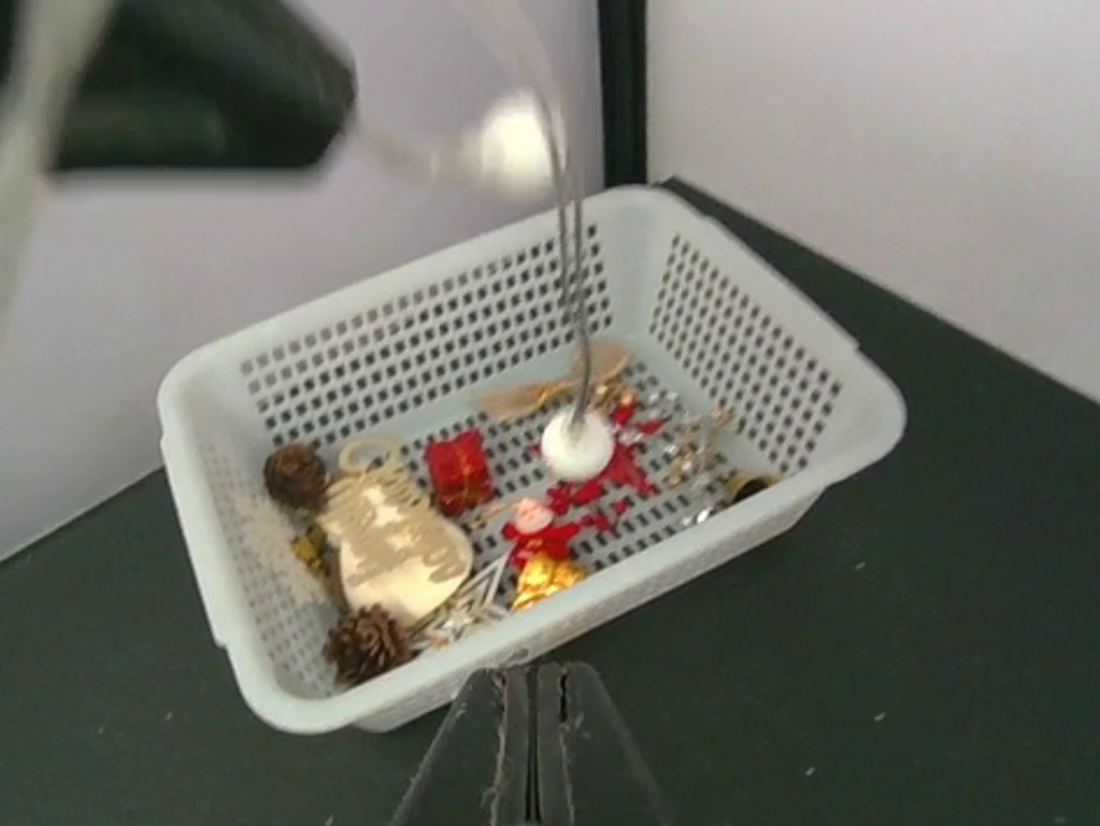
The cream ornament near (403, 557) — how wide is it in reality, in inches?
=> Looks like 2.5 inches.
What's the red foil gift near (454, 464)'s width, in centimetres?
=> About 3.5 centimetres across.
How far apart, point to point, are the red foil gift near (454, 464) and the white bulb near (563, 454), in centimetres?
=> The distance is about 6.9 centimetres.
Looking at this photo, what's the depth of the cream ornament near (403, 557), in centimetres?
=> Approximately 51.1 centimetres.
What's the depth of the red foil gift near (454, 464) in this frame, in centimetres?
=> 54.6 centimetres from the camera.
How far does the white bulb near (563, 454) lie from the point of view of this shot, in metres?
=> Its depth is about 0.564 metres.
